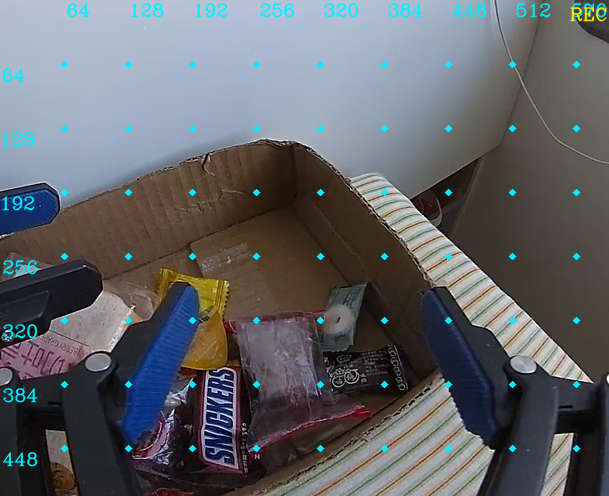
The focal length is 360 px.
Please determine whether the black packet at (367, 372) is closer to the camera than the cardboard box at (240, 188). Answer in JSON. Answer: {"estimate": true}
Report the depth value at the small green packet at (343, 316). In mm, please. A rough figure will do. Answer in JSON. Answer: {"estimate_mm": 191}
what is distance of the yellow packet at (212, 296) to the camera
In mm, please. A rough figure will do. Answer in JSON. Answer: {"estimate_mm": 203}
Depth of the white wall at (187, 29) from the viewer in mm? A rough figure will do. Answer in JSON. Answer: {"estimate_mm": 160}
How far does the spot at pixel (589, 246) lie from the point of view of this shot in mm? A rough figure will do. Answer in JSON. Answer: {"estimate_mm": 422}
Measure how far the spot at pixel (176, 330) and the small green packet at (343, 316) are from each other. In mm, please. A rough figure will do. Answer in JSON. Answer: {"estimate_mm": 112}
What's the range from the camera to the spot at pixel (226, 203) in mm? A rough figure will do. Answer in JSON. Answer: {"estimate_mm": 232}
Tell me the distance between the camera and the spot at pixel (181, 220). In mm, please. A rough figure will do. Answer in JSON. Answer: {"estimate_mm": 222}
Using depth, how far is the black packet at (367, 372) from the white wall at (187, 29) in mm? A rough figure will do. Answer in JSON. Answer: {"estimate_mm": 202}
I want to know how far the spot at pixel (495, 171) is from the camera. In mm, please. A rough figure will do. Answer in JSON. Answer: {"estimate_mm": 542}
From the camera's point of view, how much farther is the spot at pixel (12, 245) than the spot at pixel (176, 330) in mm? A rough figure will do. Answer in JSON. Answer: {"estimate_mm": 73}
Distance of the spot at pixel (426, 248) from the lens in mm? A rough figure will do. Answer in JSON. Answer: {"estimate_mm": 238}
